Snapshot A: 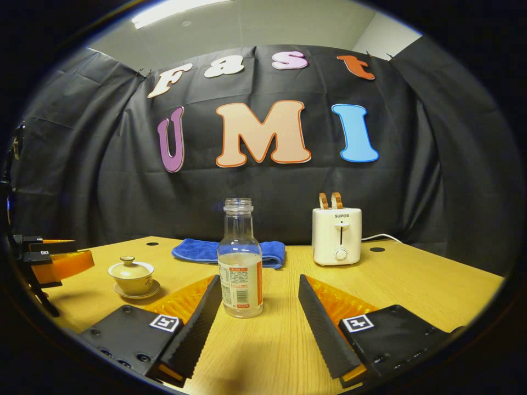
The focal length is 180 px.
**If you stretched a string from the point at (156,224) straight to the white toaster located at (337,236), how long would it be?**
80.1cm

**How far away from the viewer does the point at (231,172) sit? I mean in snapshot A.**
67.0cm

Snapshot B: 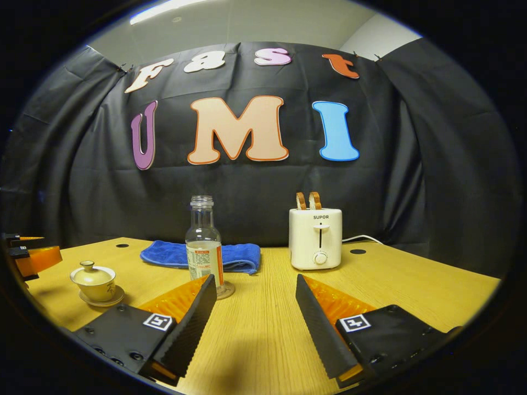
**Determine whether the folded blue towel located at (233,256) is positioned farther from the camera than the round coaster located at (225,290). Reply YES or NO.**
YES

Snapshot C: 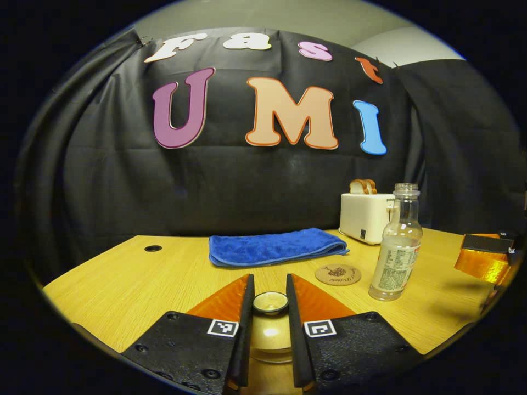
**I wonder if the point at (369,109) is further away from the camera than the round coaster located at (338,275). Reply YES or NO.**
YES

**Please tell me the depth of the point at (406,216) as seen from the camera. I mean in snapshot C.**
17.5cm

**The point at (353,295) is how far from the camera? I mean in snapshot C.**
21.0cm

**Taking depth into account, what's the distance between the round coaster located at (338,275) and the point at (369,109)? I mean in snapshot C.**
75.5cm

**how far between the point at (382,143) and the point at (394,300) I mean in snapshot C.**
68.3cm

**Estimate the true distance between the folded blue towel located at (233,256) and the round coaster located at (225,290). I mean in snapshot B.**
13.4cm

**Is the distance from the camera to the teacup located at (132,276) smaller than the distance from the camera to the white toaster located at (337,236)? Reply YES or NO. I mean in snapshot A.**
YES

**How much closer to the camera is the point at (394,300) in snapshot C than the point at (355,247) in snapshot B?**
35.8cm

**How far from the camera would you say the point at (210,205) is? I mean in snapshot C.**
55.2cm

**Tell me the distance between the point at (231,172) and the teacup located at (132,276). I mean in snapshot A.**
54.4cm

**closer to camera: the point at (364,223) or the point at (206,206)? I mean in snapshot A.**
The point at (364,223)

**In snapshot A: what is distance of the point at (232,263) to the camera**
19.3cm

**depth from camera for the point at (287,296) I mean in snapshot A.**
26.1cm

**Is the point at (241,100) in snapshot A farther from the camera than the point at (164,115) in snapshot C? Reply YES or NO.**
YES

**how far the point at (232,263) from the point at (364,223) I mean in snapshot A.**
56.1cm

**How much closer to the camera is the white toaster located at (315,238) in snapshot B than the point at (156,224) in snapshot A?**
38.2cm

